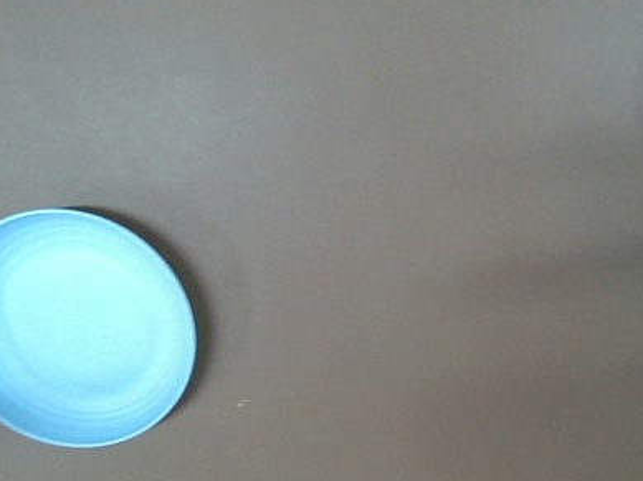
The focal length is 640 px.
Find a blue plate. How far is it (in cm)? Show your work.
Position in the image: (70, 331)
Opposite edges: (67, 210), (67, 445)
Apparent size = 445 - 210 = 235 px
Physical size ≈ 19.8 cm
Depth = focal length · physical size / apparent size = 640 · 19.8 / 235 = 53.9 cm
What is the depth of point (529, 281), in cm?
53.9
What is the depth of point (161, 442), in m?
0.560
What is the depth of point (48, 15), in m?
0.469
